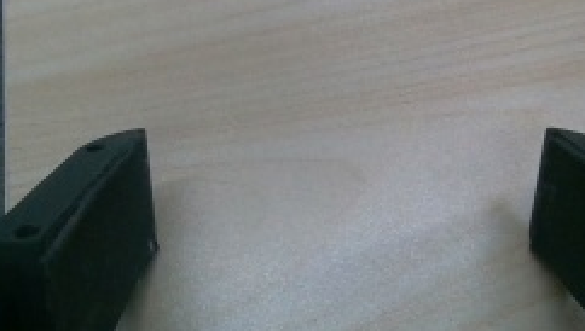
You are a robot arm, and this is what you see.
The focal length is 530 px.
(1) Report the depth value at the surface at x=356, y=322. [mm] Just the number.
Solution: 98
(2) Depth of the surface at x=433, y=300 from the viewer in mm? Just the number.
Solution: 99
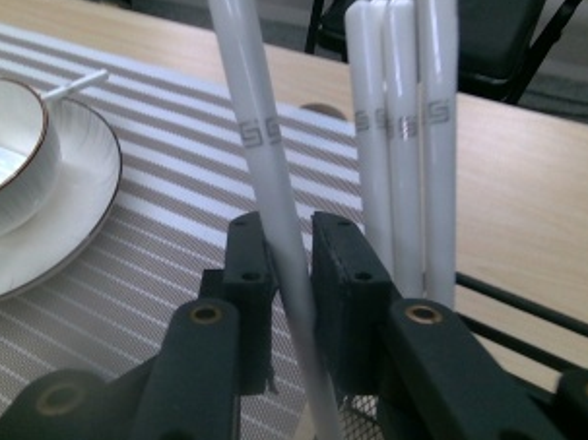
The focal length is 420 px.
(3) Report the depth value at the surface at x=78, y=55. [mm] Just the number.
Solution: 396
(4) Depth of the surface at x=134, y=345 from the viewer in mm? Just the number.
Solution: 244
